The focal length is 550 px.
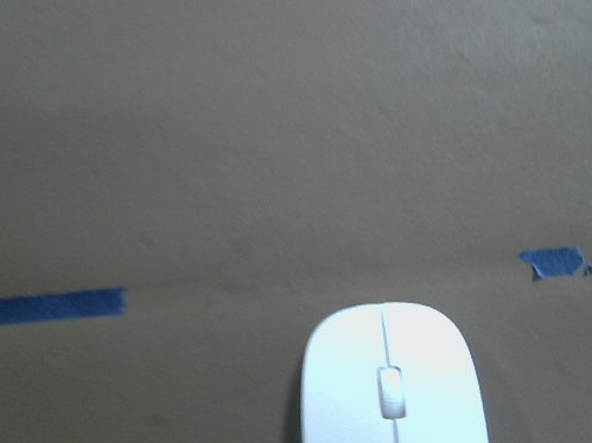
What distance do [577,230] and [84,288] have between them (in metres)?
0.178

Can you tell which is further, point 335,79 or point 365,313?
point 335,79

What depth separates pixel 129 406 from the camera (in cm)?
19.9

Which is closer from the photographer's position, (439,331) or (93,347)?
(439,331)

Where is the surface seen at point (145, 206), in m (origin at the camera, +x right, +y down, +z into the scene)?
(-0.055, -0.006, 0.205)

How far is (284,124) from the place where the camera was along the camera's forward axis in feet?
0.670

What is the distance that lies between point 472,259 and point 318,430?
7.9 centimetres

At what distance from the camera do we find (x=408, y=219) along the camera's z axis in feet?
0.650

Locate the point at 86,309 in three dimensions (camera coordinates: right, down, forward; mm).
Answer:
(-76, 32, 203)

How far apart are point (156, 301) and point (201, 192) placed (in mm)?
42

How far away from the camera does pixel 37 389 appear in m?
0.202

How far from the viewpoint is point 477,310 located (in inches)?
7.62

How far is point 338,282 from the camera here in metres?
0.198

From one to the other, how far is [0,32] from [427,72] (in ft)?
0.542

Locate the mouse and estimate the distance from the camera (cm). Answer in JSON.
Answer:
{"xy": [395, 392], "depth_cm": 17.1}

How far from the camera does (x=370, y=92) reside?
203 millimetres

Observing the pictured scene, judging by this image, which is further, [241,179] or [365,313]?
[241,179]

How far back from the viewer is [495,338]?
19.2 cm
